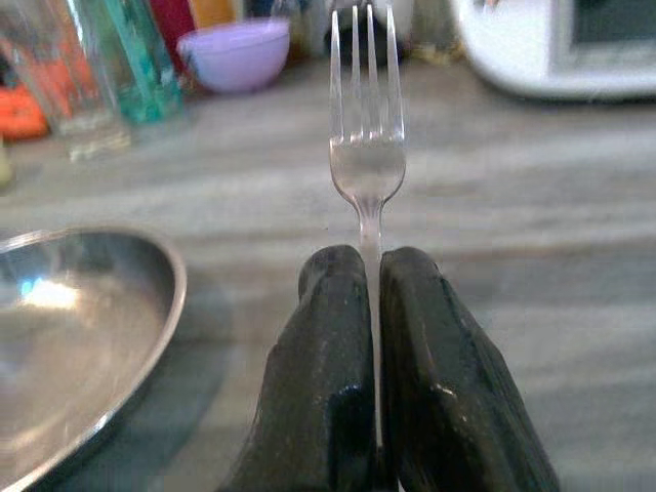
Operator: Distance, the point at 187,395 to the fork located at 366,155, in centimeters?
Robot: Roughly 11.3 centimeters
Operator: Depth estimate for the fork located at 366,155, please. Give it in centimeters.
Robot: Roughly 13.1 centimeters
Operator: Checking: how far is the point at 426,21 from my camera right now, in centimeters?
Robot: Roughly 55.0 centimeters
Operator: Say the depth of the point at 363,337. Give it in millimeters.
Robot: Roughly 66 millimeters
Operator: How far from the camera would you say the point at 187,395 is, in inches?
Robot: Roughly 6.3 inches
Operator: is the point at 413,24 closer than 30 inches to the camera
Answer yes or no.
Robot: Yes
